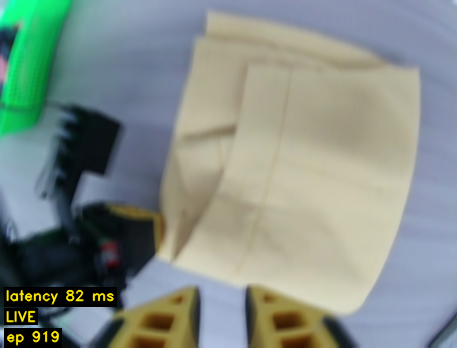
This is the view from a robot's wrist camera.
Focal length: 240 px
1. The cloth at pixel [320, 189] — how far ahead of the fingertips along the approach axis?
118 mm
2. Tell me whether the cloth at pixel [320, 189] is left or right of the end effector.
right
